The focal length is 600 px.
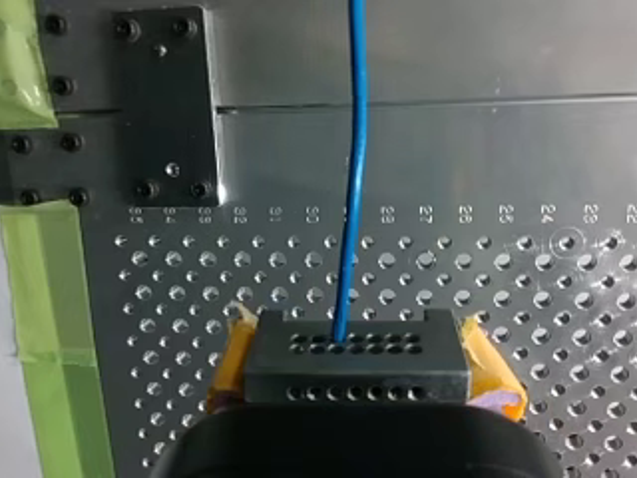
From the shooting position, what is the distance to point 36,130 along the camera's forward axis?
0.338 metres

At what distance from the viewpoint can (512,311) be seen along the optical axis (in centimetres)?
30.9

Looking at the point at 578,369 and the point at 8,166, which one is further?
the point at 8,166

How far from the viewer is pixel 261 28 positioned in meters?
0.302

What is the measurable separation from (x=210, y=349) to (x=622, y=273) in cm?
22.6

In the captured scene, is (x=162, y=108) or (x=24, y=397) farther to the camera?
(x=24, y=397)

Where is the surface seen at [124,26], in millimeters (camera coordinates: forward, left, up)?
(313, 98, 107)

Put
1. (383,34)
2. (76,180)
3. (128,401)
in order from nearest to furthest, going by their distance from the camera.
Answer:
(383,34) < (76,180) < (128,401)

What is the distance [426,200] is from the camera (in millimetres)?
305

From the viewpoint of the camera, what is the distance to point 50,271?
356 millimetres

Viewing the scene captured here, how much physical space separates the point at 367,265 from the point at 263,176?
7.3cm

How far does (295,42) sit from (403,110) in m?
0.063

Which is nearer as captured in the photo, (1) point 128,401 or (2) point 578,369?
(2) point 578,369

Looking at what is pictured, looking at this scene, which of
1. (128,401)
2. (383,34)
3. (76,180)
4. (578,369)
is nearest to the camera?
(383,34)

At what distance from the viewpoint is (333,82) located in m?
0.301

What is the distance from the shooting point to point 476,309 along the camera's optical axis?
0.312 metres

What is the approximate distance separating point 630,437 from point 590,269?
0.096 meters

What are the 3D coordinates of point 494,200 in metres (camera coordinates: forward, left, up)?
(0.298, -0.089, 0.020)

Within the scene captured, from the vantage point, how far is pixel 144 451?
1.222 feet

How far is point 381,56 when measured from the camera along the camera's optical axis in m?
0.294

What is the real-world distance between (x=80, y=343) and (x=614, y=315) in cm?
30.0

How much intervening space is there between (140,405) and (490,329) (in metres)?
0.213

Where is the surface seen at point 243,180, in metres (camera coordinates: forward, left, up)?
(0.322, 0.040, 0.031)
